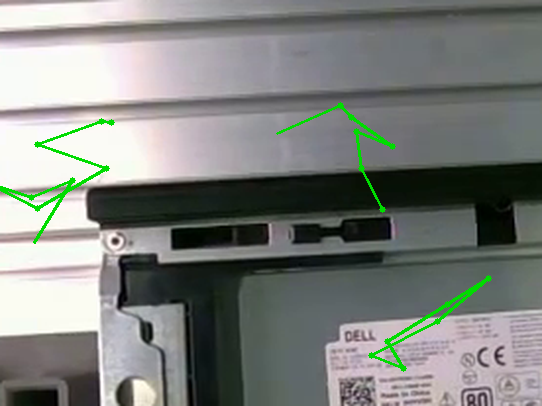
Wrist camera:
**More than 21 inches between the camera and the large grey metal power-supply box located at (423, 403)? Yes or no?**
No

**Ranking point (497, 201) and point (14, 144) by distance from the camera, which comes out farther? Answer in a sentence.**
Of point (497, 201) and point (14, 144), the one with the larger depth is point (14, 144).

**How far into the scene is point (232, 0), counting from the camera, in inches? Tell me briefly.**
The depth of point (232, 0) is 16.0 inches.

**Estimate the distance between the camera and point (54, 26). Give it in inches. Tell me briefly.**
Looking through the camera, point (54, 26) is about 16.3 inches away.

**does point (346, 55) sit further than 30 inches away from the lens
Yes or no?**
No

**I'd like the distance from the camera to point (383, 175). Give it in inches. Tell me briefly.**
The depth of point (383, 175) is 8.4 inches.

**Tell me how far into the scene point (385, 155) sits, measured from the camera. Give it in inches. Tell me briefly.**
The distance from the camera to point (385, 155) is 15.2 inches.

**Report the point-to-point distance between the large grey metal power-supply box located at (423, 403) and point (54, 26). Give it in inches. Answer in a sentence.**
Going straight from the large grey metal power-supply box located at (423, 403) to point (54, 26) covers 11.3 inches.

